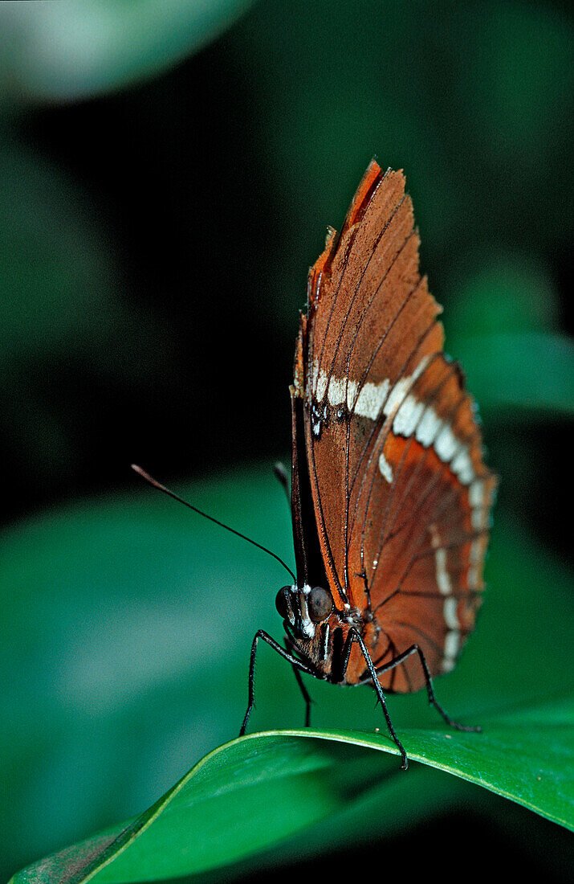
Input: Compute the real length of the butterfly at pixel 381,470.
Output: 5.0 centimetres
